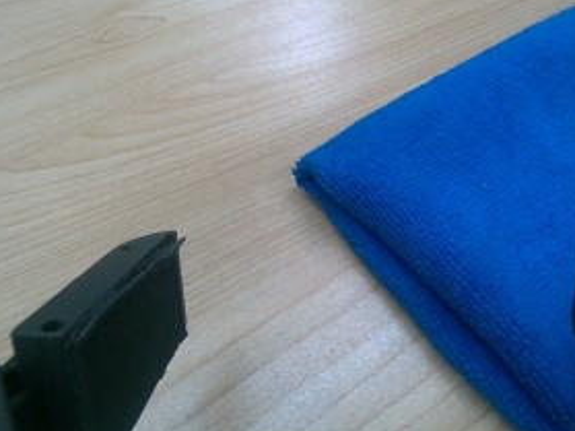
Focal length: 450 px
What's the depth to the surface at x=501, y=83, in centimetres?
roughly 15.4 cm
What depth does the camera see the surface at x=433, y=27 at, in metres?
roughly 0.208 m
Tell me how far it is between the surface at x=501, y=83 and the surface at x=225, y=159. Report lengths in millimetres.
roughly 104 mm
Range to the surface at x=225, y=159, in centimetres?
roughly 16.8 cm
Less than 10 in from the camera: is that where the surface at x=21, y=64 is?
yes
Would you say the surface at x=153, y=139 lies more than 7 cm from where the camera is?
yes
